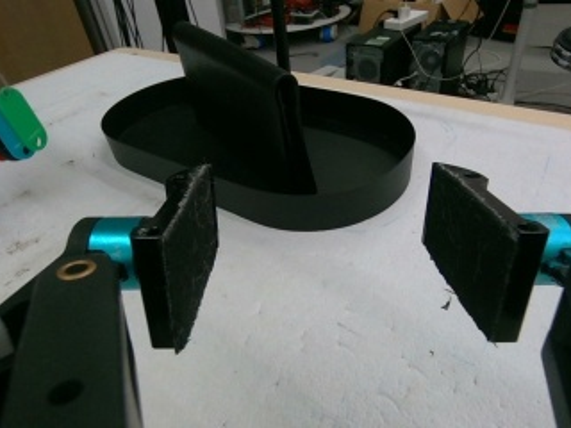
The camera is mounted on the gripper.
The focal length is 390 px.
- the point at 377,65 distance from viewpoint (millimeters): 1492
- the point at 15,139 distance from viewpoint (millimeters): 274
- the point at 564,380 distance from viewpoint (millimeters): 67
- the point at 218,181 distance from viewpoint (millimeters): 264
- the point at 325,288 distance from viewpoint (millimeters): 218
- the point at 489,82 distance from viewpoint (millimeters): 1827
